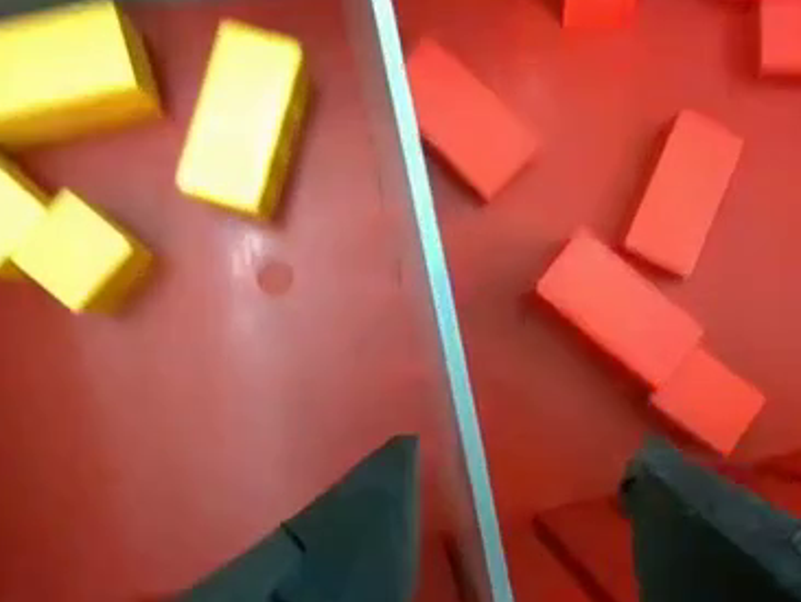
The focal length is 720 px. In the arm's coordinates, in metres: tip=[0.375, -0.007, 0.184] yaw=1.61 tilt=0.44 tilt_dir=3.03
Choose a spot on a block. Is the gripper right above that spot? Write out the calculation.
Block: pixel (47, 71)
Going straight down, the gripper lands at: (463, 432)
Gap right in the picture ≈ -0.143 m
Gap up in the picture ≈ 0.123 m
Picture right, in the arm's axes = (cos(yaw), sin(yaw)) = (cos(1.61), sin(1.61)) = (-0.039, 0.999)
Picture up, in the arm's axes = (-sin(yaw), cos(yaw)) = (-0.999, -0.039)
Move = gap right · picture right + gap up · picture up = -0.143 · (-0.039, 0.999) + 0.123 · (-0.999, -0.039) = (-0.117, -0.148) m
New position = tip + move = (0.375, -0.007) + (-0.117, -0.148) = (0.258, -0.155) m
Distance to move = √((-0.117)² + (-0.148)²) = 0.189 m
Lined up (within 0.02 m)? 0.189 ≥ 0.02, so no
